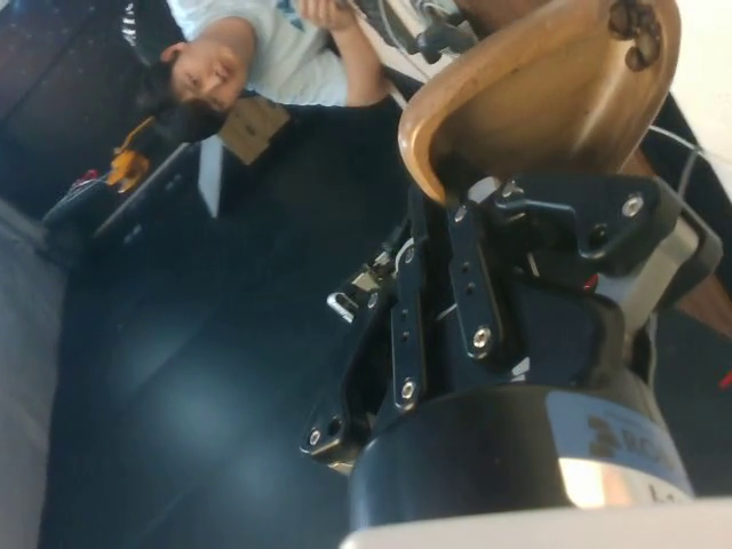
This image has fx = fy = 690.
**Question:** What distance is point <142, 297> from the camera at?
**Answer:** About 142.7 in from the camera.

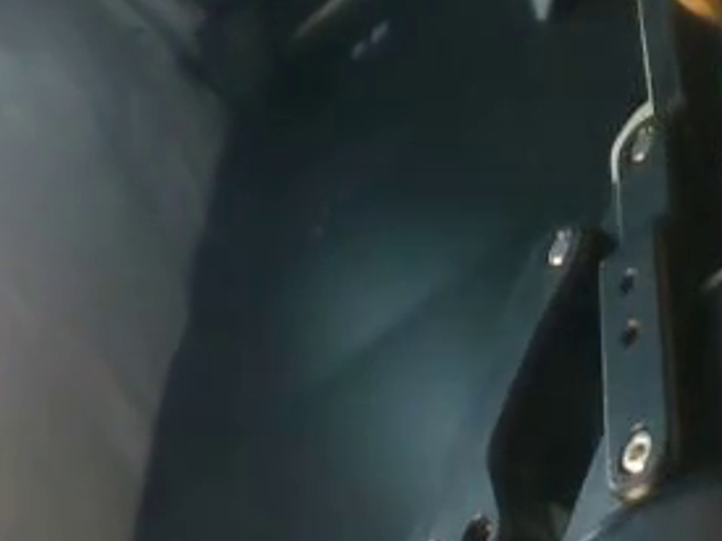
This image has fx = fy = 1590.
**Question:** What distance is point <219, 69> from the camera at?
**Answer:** About 206.6 in from the camera.

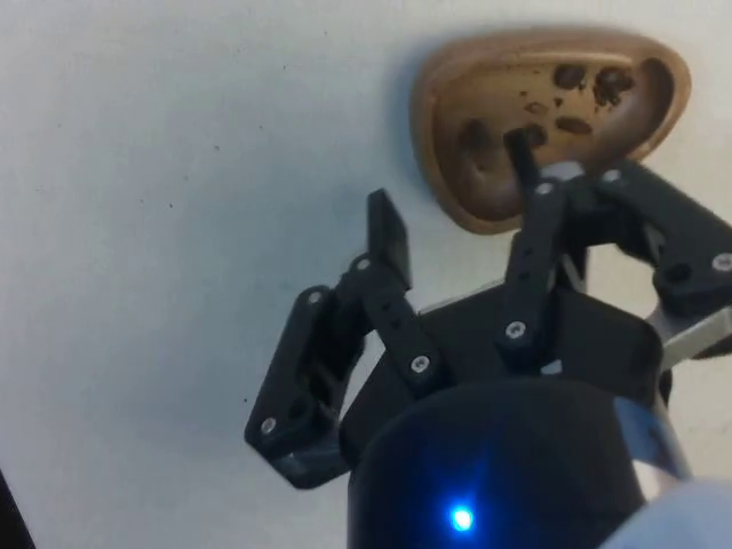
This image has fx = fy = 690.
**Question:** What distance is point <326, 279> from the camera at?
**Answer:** About 12.7 in from the camera.

